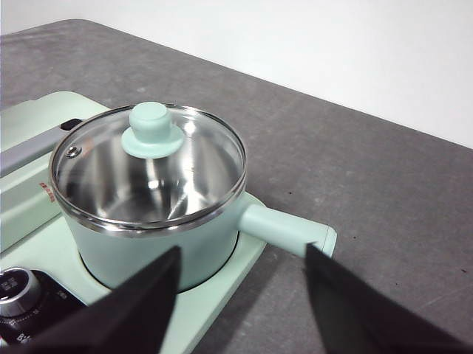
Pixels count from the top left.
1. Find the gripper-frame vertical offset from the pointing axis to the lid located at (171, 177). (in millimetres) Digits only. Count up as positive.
-23
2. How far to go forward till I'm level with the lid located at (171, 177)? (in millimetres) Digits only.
138
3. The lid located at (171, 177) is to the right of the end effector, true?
no
